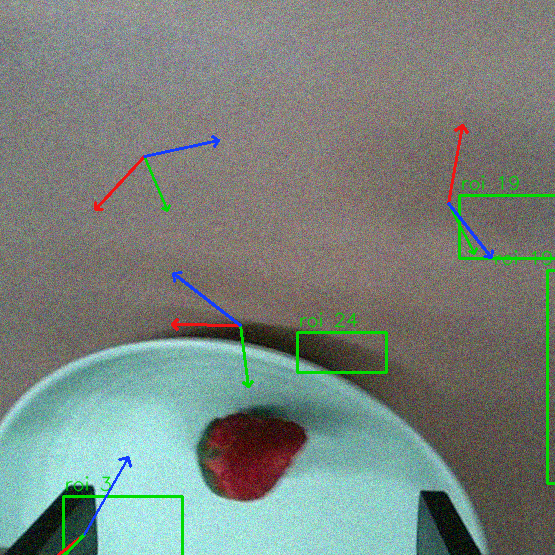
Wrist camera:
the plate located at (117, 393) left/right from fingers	left: 56 millimetres
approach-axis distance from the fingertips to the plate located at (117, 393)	46 millimetres
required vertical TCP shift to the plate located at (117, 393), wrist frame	up: 28 millimetres
